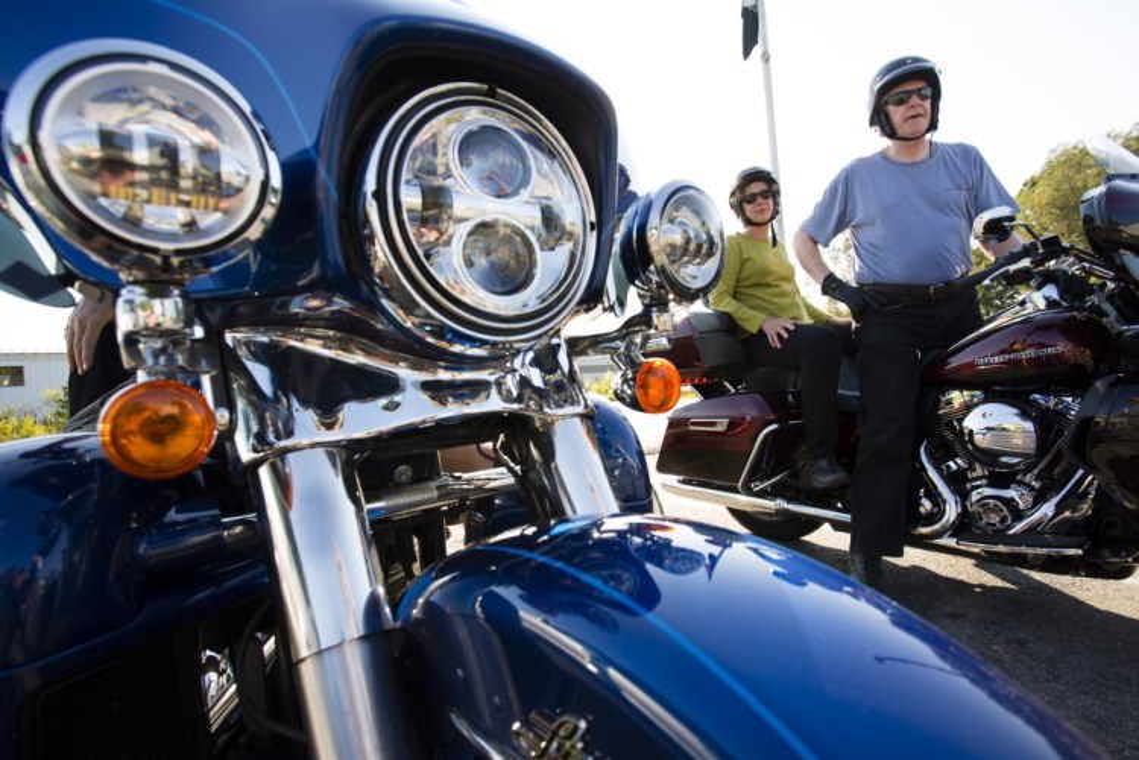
Query: Let me know the depth of the chrome exhaust pipe seen at x=749, y=500. Tell me briefly.
Result: 3.1 m.
Query: If I'm looking through this camera, how far away is the black glove seen at x=852, y=295? Tell me briefly.
Result: The camera is 2.8 m from the black glove seen at x=852, y=295.
Query: Please report the distance between the lens and the man in gray shirt. Tell me briefly.
Result: The camera is 2.9 m from the man in gray shirt.
Query: Depth comparison between the spot at pixel x=2, y=40 and the black helmet seen at x=895, y=79: which is farther? Tell me briefly.
Result: I think the black helmet seen at x=895, y=79.
Query: How far from the camera would you say the spot at pixel x=246, y=567 is? Tell me briefly.
Result: 1.5 m or so.
Query: Find the distance between the black glove seen at x=852, y=295 and the chrome exhaust pipe seen at x=749, y=500. Tell me briefly.
Result: It comes to 0.8 m.
Query: Report the depth value at the spot at pixel x=430, y=237. Tell me briefly.
Result: I'd estimate 1.2 m.
